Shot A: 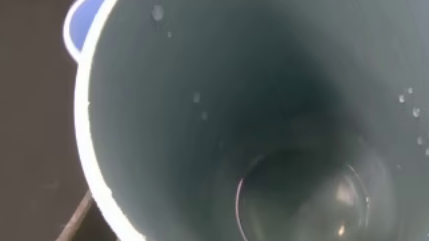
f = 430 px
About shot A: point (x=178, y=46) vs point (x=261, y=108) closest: Point (x=178, y=46)
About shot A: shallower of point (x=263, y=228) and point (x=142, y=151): Point (x=142, y=151)
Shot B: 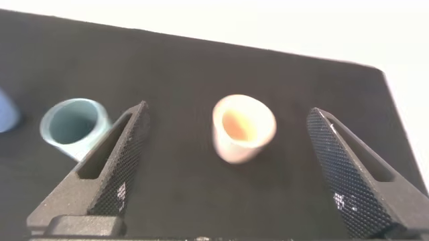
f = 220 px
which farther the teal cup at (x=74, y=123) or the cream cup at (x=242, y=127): The cream cup
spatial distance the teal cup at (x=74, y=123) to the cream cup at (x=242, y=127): 0.259 m
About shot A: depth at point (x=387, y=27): 0.110 m
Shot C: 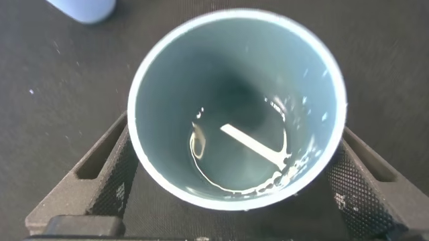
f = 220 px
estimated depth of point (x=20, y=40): 0.238 m
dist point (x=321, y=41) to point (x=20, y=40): 0.310 m
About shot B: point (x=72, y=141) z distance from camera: 0.310 m
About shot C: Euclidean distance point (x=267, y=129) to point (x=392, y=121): 0.094 m
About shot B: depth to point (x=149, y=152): 0.370 m
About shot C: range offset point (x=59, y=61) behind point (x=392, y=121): 0.063 m
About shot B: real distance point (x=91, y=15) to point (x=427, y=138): 0.786 m
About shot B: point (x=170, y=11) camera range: 0.497 m
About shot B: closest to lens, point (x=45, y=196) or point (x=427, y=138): Point (x=45, y=196)
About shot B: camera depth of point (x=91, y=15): 0.508 m
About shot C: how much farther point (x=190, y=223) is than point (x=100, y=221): 0.091 m
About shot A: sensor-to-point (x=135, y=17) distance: 0.097 m
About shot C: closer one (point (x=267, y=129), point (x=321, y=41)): Point (x=267, y=129)
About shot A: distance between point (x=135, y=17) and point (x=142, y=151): 0.031 m
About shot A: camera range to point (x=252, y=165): 0.173 m
